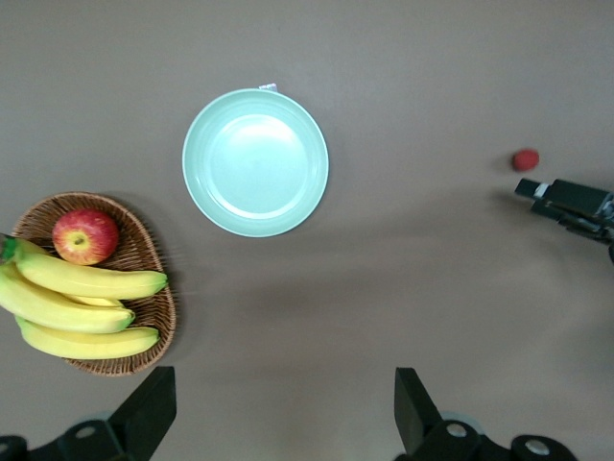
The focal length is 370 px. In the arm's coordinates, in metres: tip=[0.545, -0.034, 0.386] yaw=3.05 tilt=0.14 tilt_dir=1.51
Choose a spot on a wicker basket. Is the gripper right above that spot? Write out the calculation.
Wicker basket: pixel (135, 254)
Where the gripper would land: (301, 220)
Offset right in the image: about -0.239 m
Offset up in the image: about -0.044 m
Image right, in the arm's axes = (cos(yaw), sin(yaw)) = (cos(3.05), sin(3.05)) = (-0.996, 0.091)
Image up, in the arm's axes = (-sin(yaw), cos(yaw)) = (-0.091, -0.996)
Move = offset right * image right + offset up * image up = -0.239 * (-0.996, 0.091) + (-0.044) * (-0.091, -0.996) = (0.242, 0.022) m
New position = tip + move = (0.545, -0.034) + (0.242, 0.022) = (0.787, -0.012) m
Length of the move = sqrt(0.242^2 + 0.022^2) = 0.243 m
Lined up (within 0.02 m)? 0.243 >= 0.02, so no
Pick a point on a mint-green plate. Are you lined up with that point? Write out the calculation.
Mint-green plate: pixel (254, 148)
Where the gripper would land: (301, 220)
Offset right in the image: about -0.062 m
Offset up in the image: about 0.100 m
Image right, in the arm's axes = (cos(yaw), sin(yaw)) = (cos(3.05), sin(3.05)) = (-0.996, 0.091)
Image up, in the arm's axes = (-sin(yaw), cos(yaw)) = (-0.091, -0.996)
Move = offset right * image right + offset up * image up = -0.062 * (-0.996, 0.091) + 0.100 * (-0.091, -0.996) = (0.053, -0.105) m
New position = tip + move = (0.545, -0.034) + (0.053, -0.105) = (0.598, -0.139) m
Length of the move = sqrt(0.053^2 + (-0.105)^2) = 0.118 m
Lined up (within 0.02 m)? 0.118 >= 0.02, so no
